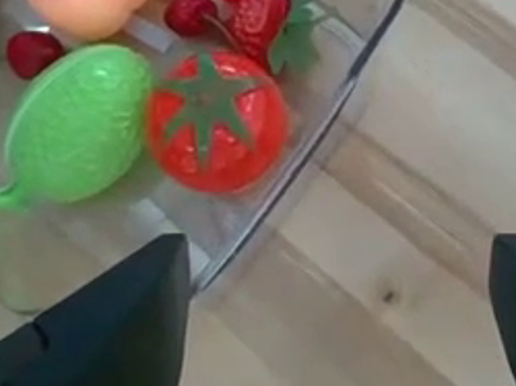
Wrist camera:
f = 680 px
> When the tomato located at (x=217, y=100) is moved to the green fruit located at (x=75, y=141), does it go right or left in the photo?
left
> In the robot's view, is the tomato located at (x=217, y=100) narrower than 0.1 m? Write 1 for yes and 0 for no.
1
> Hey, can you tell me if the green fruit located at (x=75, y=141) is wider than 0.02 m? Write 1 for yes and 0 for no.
1
